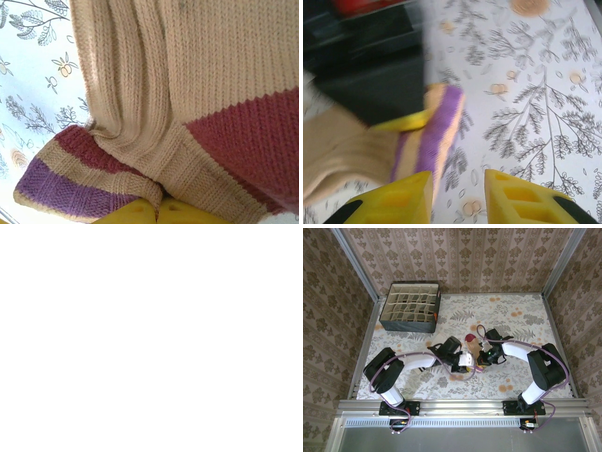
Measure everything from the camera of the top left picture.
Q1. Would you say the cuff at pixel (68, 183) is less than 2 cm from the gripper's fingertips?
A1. Nope

